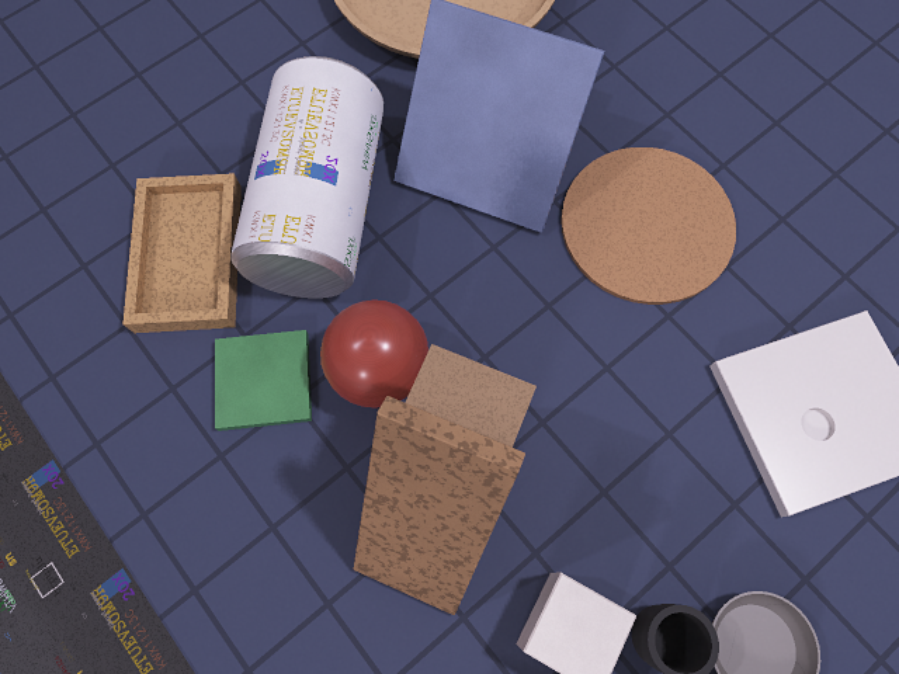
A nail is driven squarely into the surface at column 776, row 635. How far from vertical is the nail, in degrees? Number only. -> 0
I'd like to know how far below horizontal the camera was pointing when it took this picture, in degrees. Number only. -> 71
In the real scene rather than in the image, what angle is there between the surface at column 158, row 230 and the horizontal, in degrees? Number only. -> 0
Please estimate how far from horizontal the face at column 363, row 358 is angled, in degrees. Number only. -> 23
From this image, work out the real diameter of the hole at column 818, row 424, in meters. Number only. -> 0.02
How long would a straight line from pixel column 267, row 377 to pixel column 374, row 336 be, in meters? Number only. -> 0.08
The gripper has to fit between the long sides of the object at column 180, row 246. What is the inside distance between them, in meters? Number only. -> 0.05
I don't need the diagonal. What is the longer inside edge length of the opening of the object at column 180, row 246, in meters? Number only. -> 0.08
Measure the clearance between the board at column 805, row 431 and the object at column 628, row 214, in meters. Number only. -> 0.04
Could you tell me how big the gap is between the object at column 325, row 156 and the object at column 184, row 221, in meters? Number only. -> 0.01
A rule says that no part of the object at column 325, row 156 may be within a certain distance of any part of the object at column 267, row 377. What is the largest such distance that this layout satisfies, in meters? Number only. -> 0.02
